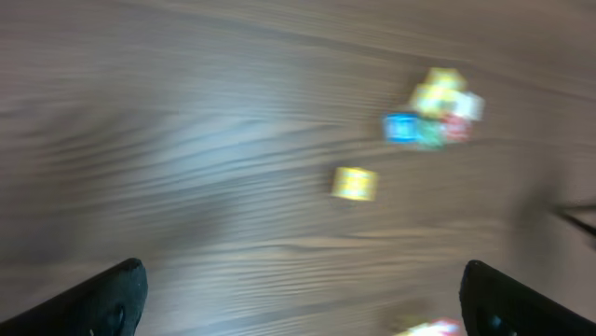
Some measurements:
1. Is the gripper to the left of the yellow-faced block seen at x=355, y=186 in the image?
yep
2. What forward distance along the gripper's axis separates the fingertips from the yellow-faced block seen at x=355, y=186? In centimetres, please.
19.7 centimeters
